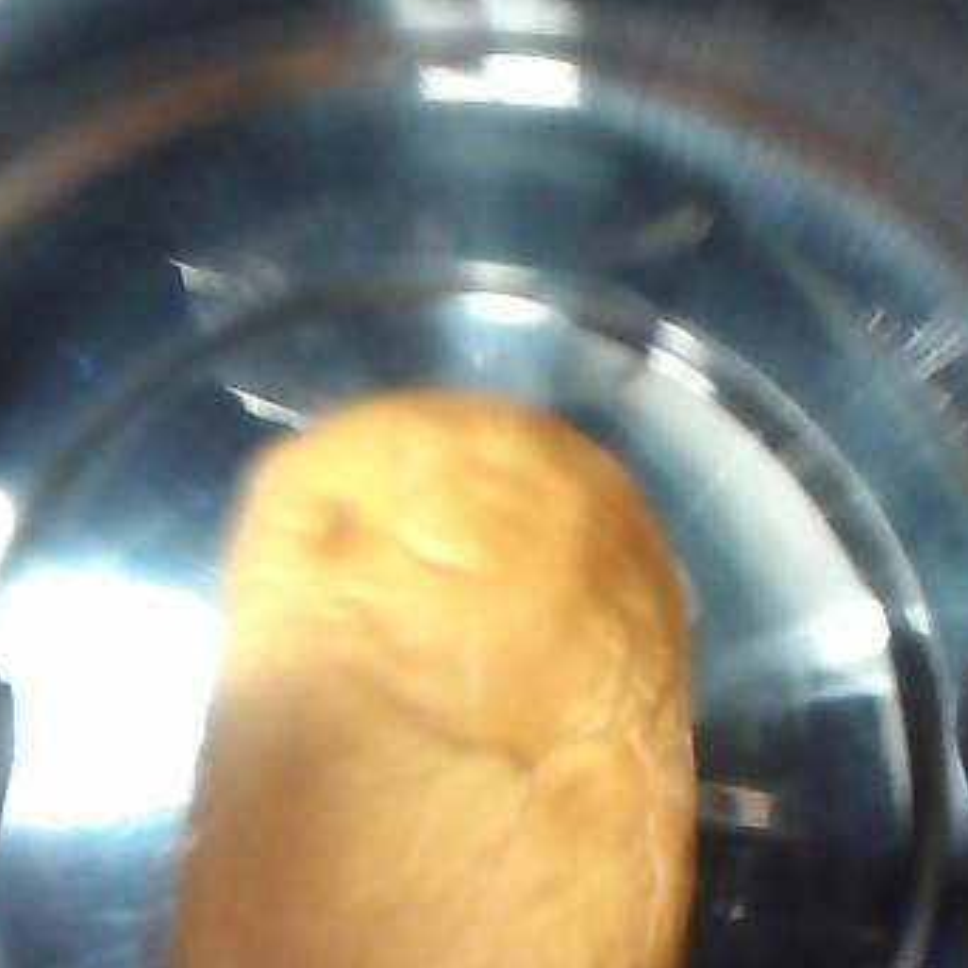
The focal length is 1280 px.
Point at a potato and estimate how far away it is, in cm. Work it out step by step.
Pixel: (440, 759)
Endpoints: (208, 735), (692, 735)
Span in pixels = 692 - 208 = 484 px
Real span: about 4.3 cm
Distance from the camera = focal length * real span / span in pixels = 1280 * 4.3 / 484 = 11.4 cm
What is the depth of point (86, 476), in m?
0.173
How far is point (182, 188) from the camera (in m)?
0.159
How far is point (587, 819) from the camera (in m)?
0.106
